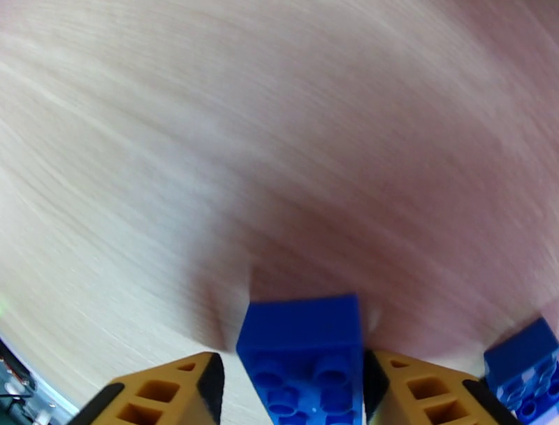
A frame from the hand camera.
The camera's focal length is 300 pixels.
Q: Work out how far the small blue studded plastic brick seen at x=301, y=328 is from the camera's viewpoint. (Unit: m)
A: 0.073 m
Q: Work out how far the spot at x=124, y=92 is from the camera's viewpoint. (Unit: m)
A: 0.063 m
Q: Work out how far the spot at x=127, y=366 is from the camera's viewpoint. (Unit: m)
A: 0.116 m
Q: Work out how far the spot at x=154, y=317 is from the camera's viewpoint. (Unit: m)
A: 0.095 m
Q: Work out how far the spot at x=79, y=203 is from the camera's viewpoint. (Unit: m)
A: 0.079 m
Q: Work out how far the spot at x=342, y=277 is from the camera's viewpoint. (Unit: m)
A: 0.078 m
